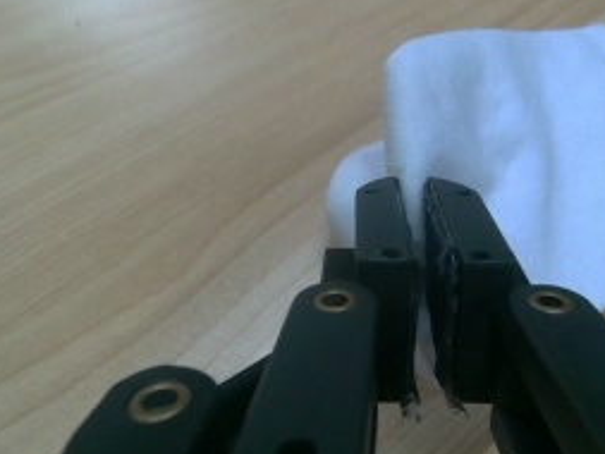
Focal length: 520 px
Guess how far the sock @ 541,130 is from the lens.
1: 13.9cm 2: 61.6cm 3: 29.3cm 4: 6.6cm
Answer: 1
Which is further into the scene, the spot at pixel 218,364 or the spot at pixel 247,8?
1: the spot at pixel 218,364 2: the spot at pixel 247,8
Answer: 2
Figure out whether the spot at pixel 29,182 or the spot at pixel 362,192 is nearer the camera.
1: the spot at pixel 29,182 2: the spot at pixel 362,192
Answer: 2
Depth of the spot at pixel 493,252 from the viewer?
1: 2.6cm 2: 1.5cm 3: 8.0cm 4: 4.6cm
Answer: 3
